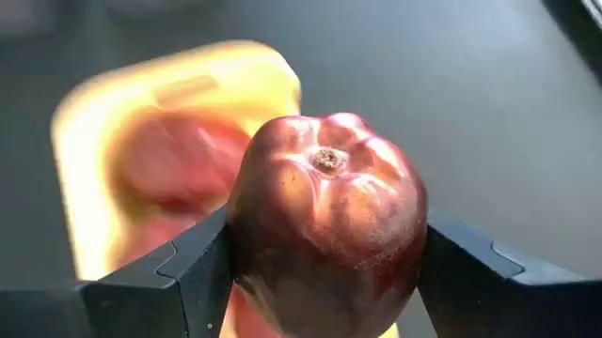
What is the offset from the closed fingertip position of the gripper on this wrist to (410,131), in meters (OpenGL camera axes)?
(0.094, 0.055, -0.180)

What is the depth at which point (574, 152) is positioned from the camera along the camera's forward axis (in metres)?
0.292

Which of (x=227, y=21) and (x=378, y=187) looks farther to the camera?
(x=227, y=21)

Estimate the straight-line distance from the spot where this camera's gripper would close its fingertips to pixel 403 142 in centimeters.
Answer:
20.1

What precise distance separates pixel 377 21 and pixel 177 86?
22.9 cm

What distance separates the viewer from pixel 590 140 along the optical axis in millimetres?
297

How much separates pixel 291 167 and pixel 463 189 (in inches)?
9.81

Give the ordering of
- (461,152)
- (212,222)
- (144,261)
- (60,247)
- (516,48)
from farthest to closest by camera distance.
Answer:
(516,48), (461,152), (60,247), (212,222), (144,261)

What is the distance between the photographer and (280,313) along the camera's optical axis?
3.18 inches

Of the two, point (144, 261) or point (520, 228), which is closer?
point (144, 261)

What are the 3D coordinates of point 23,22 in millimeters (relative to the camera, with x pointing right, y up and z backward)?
(-274, 147, -299)

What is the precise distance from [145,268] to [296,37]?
11.79 inches

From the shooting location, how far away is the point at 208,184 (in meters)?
0.180

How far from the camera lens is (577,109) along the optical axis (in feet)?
1.005

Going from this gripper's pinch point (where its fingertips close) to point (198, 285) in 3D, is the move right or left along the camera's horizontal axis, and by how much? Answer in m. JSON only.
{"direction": "left", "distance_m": 0.033}

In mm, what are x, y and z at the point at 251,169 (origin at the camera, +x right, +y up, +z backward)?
(-13, 0, -83)

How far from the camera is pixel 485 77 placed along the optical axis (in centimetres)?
31.2

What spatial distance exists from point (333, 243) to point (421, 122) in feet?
0.838

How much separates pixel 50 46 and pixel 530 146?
47.9 centimetres

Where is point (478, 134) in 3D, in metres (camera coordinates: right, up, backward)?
(0.172, 0.034, -0.292)

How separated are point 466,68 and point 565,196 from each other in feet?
0.506

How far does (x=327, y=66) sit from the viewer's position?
30.6cm

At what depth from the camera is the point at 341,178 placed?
7.8 centimetres

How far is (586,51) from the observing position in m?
0.327

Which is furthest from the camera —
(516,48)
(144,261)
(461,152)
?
(516,48)

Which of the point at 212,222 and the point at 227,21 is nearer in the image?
the point at 212,222

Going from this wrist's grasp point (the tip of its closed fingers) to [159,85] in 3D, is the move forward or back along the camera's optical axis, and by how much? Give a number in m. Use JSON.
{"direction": "forward", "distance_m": 0.102}
